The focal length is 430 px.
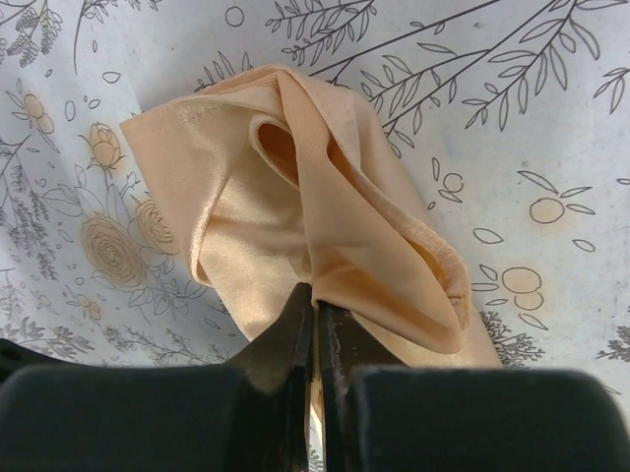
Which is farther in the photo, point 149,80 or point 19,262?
point 19,262

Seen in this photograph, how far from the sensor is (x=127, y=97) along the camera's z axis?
15.9 cm

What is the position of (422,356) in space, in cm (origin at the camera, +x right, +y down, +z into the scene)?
(3.4, 3.8, 13.2)

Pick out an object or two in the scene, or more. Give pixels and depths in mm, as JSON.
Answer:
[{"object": "napkin", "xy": [332, 226], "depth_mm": 121}]

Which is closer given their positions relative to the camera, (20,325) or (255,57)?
(255,57)

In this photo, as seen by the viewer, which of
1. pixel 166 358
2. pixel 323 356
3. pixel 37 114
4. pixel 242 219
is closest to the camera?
pixel 323 356

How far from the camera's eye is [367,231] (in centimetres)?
11.7

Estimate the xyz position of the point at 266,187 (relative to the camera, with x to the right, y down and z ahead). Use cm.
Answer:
(-1.6, -1.6, 14.0)

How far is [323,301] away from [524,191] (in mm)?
64

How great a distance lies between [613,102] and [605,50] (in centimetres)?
1.2

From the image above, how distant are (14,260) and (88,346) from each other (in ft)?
0.216

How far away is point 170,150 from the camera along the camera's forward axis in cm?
14.9

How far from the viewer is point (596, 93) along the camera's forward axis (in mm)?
101

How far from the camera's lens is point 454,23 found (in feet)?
0.350

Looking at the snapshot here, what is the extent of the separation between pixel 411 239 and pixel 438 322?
0.026 m

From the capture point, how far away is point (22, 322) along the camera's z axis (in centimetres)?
28.1

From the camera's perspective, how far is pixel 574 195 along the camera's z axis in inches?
4.46

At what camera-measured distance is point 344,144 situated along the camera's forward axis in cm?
11.9
